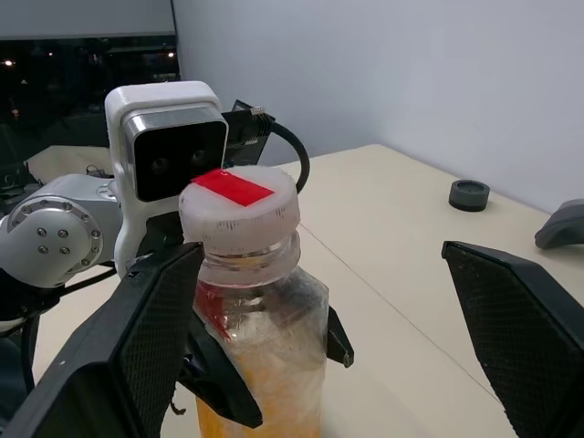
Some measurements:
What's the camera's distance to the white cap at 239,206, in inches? 4.7 in
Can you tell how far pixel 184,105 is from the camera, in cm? 16.1 cm
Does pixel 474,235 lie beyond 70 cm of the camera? no
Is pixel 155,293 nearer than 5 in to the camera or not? yes
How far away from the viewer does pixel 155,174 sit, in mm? 162 mm
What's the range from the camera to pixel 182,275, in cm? 8.6 cm
